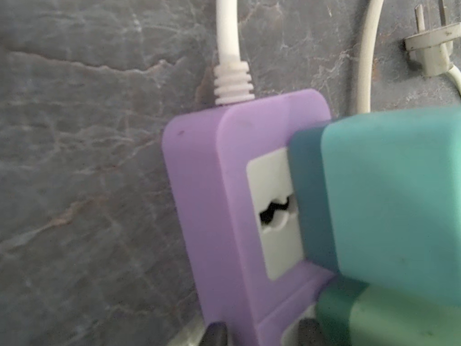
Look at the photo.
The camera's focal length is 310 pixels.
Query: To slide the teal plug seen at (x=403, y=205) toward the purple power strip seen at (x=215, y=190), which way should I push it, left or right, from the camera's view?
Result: left
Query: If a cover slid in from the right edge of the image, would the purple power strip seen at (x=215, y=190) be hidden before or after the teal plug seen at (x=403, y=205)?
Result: after
